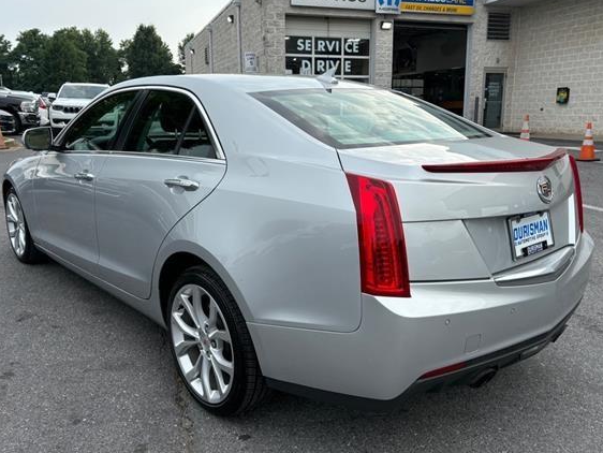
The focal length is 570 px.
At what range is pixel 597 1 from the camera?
18.1 metres

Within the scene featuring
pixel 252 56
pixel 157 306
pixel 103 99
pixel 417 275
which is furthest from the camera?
pixel 252 56

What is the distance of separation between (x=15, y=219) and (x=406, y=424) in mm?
4086

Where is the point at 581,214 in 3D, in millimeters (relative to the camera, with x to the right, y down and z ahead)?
(1403, -62, 2835)

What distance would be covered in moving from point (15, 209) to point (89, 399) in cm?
286

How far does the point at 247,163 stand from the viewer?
248 centimetres

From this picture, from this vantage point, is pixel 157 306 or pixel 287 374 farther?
pixel 157 306

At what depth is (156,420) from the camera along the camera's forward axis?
2.66 metres

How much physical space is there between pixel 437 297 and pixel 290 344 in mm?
600

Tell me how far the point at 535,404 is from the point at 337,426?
975 millimetres

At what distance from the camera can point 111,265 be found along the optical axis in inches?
133

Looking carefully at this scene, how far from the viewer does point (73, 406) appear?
110 inches

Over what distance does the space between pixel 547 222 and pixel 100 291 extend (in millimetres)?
3315

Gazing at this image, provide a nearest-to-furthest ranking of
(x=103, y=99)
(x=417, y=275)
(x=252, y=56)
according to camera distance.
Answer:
(x=417, y=275)
(x=103, y=99)
(x=252, y=56)

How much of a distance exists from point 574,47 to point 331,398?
67.0ft

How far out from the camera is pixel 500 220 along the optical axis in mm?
2170

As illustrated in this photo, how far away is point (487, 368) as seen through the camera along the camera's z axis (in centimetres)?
218

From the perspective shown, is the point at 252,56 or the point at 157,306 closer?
the point at 157,306

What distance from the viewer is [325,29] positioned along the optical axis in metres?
19.6

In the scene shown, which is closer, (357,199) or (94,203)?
(357,199)

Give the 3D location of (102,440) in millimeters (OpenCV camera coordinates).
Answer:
(-877, 944, 2501)

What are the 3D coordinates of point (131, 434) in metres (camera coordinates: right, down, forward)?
(-0.76, 0.93, 2.55)

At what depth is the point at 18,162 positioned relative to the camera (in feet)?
16.4
